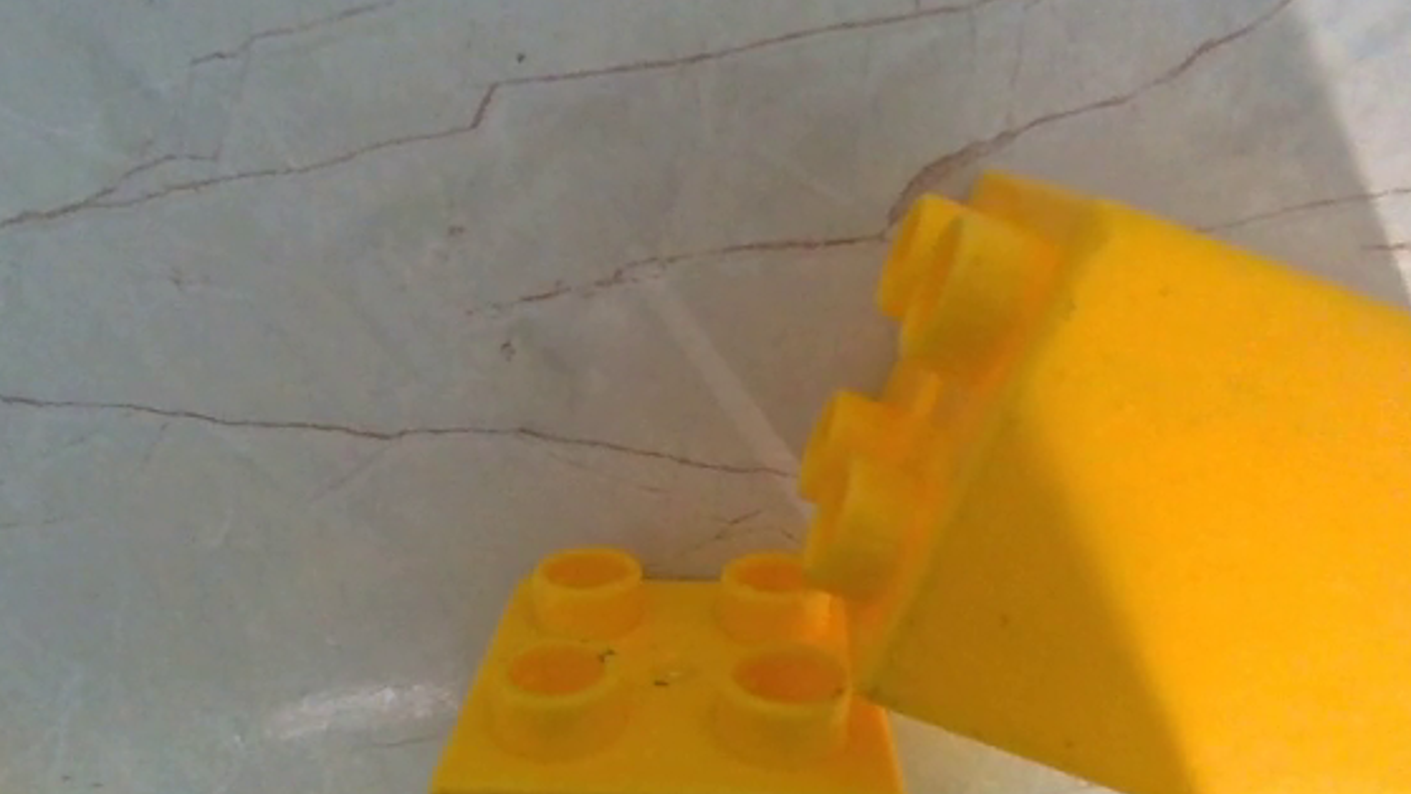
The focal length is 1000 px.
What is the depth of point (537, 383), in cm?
8.9
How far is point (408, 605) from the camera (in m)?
0.099
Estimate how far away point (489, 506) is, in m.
0.094
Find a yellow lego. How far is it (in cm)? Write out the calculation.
Pixel: (1141, 534)
Edges: (1090, 776), (1272, 264)
Size in pixels = √((1272 - 1090)² + (776 - 264)²) = 543 px
True size ≈ 3.1 cm
Distance from the camera = focal length · true size / size in pixels = 1000 · 3.1 / 543 = 5.7 cm
